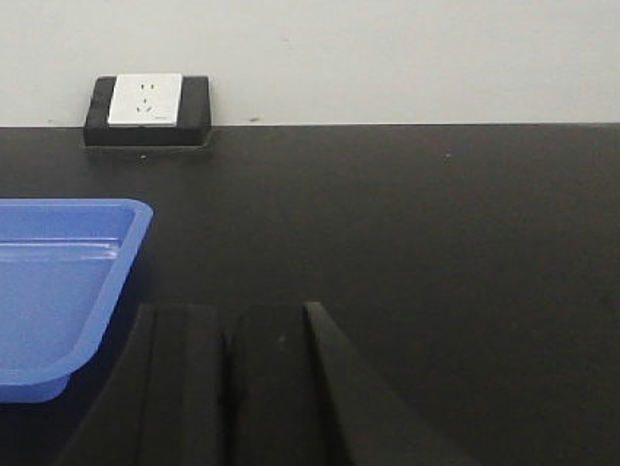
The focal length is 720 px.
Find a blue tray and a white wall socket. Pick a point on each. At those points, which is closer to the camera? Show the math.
Blue tray: at (22, 273), depth ≈ 56.5 cm
White wall socket: at (146, 98), depth ≈ 90.1 cm
Depths: 56.5 < 90.1
Closer: blue tray
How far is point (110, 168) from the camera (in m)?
0.80
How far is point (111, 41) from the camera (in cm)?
93.4
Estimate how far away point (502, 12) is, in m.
0.88
